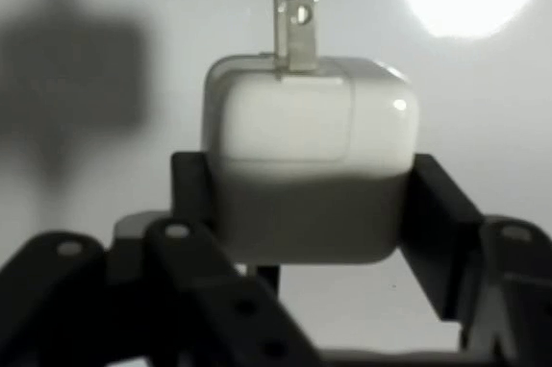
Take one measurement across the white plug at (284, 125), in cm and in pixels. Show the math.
Real span ≈ 4.6 cm
Edges: (202, 125), (417, 125)
Apparent span = 417 - 202 = 215 px
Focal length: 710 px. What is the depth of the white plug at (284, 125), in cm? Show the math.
Depth = focal length * real span / apparent span = 710 * 4.6 / 215 = 15.2 cm
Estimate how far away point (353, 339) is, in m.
0.289
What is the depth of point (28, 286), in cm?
10.7
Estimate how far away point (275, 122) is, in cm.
15.0
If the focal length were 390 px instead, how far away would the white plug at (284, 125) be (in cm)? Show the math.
Depth = focal length * real span / apparent span = 390 * 4.6 / 215 = 8.3 cm
